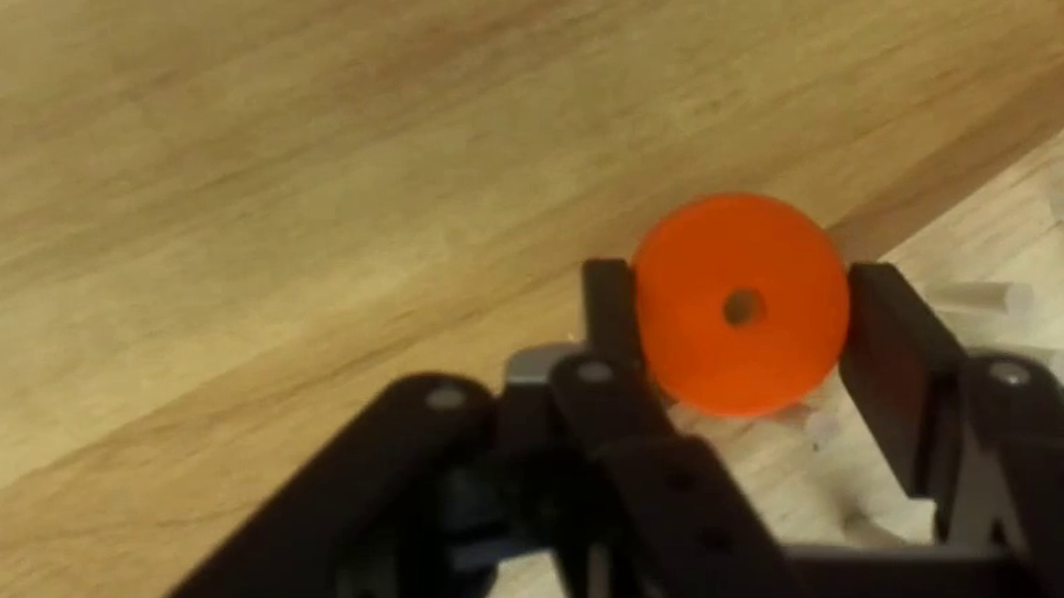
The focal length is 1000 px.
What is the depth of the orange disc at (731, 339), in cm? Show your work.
Real span ≈ 3.7 cm
Edges: (718, 418), (757, 195)
Apparent span = √((757 - 718)² + (418 - 195)²) = 226 px
Depth = focal length · real span / apparent span = 1000 · 3.7 / 226 = 16.4 cm
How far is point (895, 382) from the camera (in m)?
0.143
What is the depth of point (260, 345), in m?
0.190
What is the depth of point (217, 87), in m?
0.192
